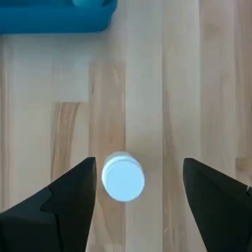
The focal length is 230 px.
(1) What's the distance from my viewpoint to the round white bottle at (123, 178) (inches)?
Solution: 7.9
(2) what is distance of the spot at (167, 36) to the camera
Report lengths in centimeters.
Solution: 27.7
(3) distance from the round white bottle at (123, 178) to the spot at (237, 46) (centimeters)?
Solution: 21.9
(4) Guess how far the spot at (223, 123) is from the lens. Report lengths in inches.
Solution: 11.1
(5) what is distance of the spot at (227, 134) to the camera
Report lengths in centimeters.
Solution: 28.2
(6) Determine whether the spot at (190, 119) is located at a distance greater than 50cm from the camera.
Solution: no
